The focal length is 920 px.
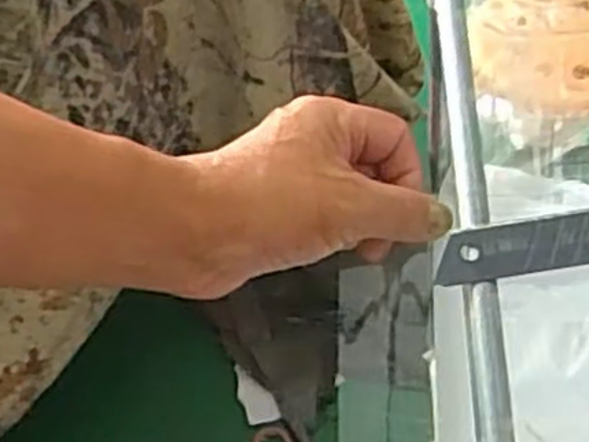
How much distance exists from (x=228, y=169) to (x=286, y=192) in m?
0.025

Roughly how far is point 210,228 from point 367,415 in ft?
2.813

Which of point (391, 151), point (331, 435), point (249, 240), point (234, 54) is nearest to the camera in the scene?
point (249, 240)

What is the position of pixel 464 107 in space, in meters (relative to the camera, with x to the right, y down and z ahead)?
(0.063, -0.042, 0.335)

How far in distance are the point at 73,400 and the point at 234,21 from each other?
54.6cm

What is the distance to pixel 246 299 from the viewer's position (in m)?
1.238

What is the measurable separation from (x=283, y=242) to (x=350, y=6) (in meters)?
0.697

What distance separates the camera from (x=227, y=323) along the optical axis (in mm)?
1235

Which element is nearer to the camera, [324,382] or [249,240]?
[249,240]

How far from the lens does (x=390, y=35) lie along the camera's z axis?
1.158 metres

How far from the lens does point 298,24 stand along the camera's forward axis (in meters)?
0.941

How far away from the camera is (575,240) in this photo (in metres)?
0.257

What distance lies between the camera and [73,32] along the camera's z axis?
797 mm

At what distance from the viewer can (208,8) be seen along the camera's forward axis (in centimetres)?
91.2

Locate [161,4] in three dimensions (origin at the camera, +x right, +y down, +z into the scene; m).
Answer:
(-0.127, -0.207, 0.882)

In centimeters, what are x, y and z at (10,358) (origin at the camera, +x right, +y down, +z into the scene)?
(-30.2, 14.7, 99.4)

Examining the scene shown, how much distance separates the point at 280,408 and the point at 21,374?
0.342 meters

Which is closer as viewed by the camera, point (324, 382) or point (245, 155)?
point (245, 155)

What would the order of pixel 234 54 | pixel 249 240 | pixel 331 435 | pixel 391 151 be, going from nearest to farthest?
pixel 249 240 < pixel 391 151 < pixel 234 54 < pixel 331 435

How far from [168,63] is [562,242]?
0.729 metres

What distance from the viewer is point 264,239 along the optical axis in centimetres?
37.3

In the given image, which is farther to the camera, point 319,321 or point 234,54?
point 319,321

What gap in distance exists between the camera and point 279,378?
121.0 centimetres
